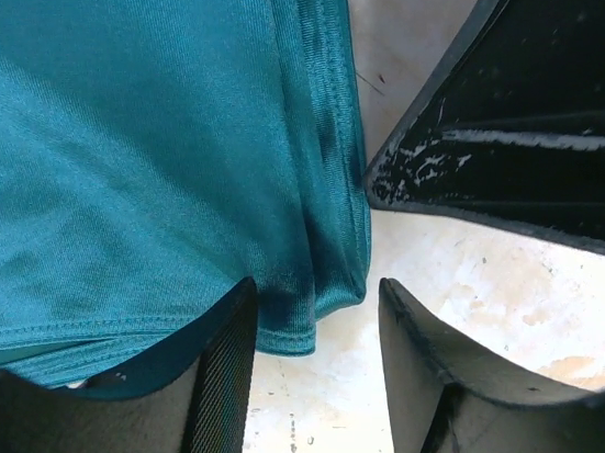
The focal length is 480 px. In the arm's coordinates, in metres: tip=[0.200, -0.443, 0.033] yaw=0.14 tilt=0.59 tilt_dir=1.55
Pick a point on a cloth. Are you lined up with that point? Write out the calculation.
Cloth: at (105, 158)
Going straight down, the gripper lands at: (316, 281)
Error right in the image ~ -0.062 m
Error up in the image ~ 0.041 m
Image right, in the arm's axes = (cos(yaw), sin(yaw)) = (cos(0.14), sin(0.14)) = (0.990, 0.140)
Image up, in the arm's axes = (-sin(yaw), cos(yaw)) = (-0.140, 0.990)
Move = error right * image right + error up * image up = -0.062 * (0.990, 0.140) + 0.041 * (-0.140, 0.990) = (-0.067, 0.032) m
New position = tip + move = (0.200, -0.443) + (-0.067, 0.032) = (0.133, -0.411) m
Length of the move = sqrt((-0.067)**2 + 0.032**2) = 0.074 m
Lined up (within 0.02 m)? 0.074 >= 0.02, so no
